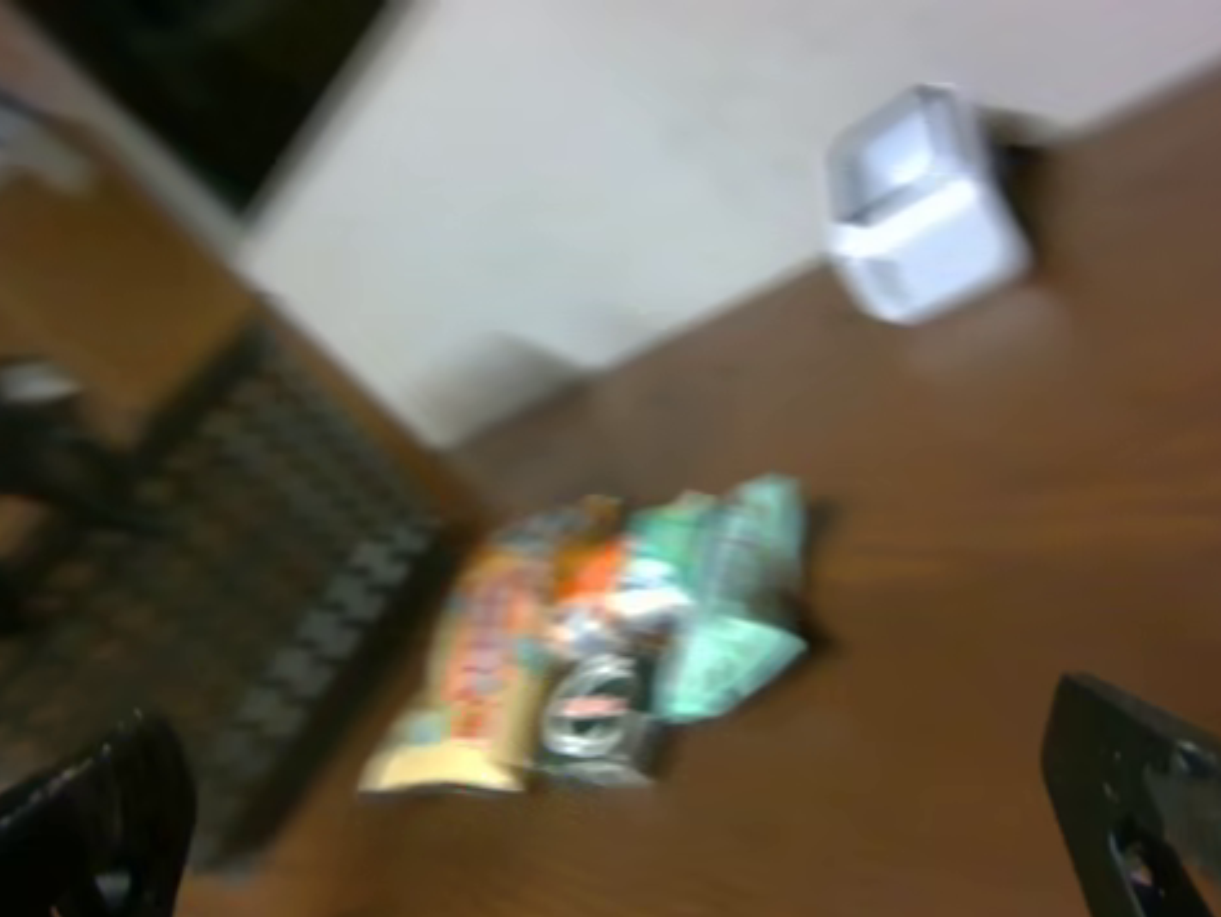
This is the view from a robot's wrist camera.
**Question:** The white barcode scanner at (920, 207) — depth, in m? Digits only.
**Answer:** 0.451

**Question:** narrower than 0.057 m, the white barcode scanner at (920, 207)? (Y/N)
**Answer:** N

